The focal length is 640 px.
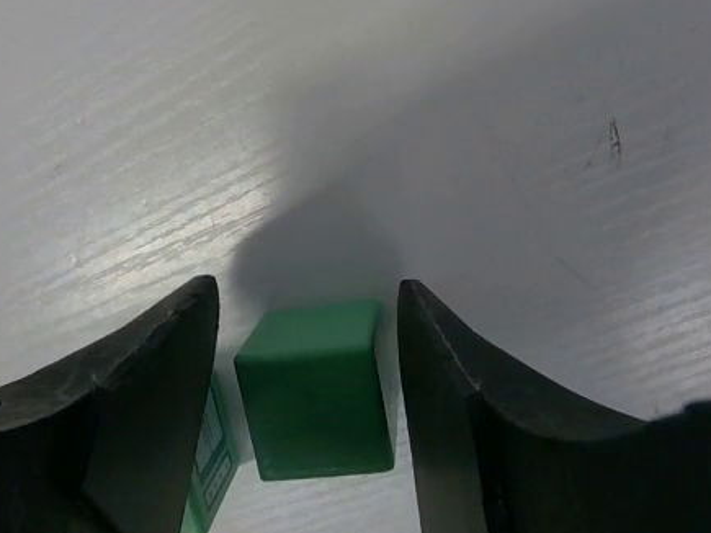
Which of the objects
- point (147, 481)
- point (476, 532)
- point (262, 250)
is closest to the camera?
point (476, 532)

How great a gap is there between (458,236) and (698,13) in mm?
70

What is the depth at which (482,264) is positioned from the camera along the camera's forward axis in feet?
0.502

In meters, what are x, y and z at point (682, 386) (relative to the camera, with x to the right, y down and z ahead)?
(0.077, 0.028, 0.156)

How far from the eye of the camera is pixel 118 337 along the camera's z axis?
105mm

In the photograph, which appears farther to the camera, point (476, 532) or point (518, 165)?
point (518, 165)

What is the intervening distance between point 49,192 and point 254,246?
0.179ft

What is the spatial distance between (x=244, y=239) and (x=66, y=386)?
7.7 cm

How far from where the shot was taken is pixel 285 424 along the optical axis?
0.456 ft

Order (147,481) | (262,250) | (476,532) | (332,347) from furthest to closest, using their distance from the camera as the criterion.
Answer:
(262,250) → (332,347) → (147,481) → (476,532)

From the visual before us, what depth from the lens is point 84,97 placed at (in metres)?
0.151

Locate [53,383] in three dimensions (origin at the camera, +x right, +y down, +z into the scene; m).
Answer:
(-0.040, 0.016, 0.085)

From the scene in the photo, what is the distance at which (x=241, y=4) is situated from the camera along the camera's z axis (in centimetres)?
14.2

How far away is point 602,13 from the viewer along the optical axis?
0.136 m

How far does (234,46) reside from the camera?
0.475ft

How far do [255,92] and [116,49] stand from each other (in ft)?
0.116

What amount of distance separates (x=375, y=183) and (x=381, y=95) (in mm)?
20

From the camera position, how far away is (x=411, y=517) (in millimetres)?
173

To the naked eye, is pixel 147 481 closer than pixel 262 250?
Yes

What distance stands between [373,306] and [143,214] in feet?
0.202

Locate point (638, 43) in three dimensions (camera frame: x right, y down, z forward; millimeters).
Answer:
(61, -48, 137)

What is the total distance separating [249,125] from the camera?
149mm

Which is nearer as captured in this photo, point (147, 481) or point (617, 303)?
point (147, 481)
